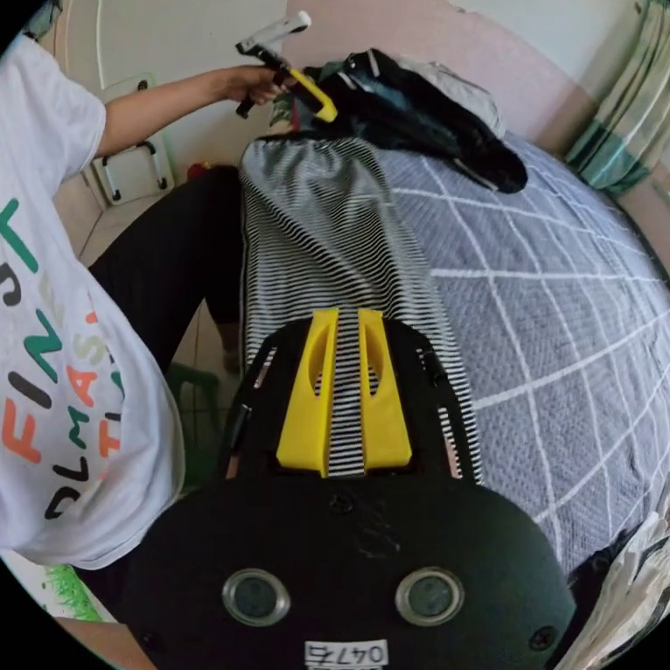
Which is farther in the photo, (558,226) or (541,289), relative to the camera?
(558,226)

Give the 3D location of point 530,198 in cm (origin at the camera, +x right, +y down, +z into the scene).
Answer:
(47.6, -33.0, 41.6)

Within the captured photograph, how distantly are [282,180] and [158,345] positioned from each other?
0.266 m

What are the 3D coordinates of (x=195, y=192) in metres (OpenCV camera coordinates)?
(-0.212, -0.203, 0.294)

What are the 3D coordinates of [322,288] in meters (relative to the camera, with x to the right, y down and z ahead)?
(-0.012, -0.044, 0.226)

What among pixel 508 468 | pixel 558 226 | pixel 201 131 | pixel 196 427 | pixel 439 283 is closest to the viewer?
pixel 508 468

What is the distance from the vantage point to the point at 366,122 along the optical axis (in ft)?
1.166

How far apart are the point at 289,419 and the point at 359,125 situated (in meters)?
0.513

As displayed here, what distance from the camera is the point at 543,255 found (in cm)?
33.3

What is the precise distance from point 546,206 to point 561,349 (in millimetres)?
437

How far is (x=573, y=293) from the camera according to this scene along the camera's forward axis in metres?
0.309

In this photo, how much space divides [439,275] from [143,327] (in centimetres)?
36.8

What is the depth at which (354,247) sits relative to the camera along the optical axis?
0.802 feet

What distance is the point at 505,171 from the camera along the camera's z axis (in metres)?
0.375

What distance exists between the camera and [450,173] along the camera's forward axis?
387 mm

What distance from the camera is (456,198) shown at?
350 millimetres

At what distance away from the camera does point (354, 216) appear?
0.266m

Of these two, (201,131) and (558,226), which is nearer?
(558,226)

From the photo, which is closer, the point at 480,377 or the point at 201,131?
the point at 480,377

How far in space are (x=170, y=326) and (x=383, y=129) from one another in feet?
1.620

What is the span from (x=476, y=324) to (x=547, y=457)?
0.193 metres

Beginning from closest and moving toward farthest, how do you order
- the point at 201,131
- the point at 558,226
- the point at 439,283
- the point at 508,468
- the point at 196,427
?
the point at 508,468 → the point at 439,283 → the point at 558,226 → the point at 196,427 → the point at 201,131

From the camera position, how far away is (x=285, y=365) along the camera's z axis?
0.293ft
